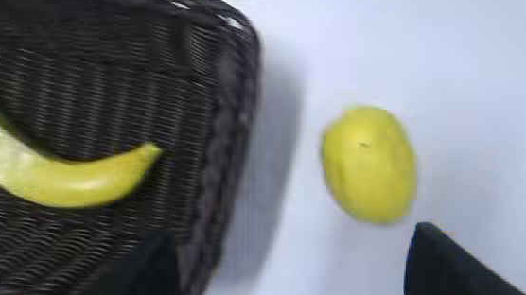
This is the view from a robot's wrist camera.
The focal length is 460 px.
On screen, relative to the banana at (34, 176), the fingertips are lower.
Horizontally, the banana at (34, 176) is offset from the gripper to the left.
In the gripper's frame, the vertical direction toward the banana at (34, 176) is down.
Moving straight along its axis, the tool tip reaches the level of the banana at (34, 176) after 193 millimeters.
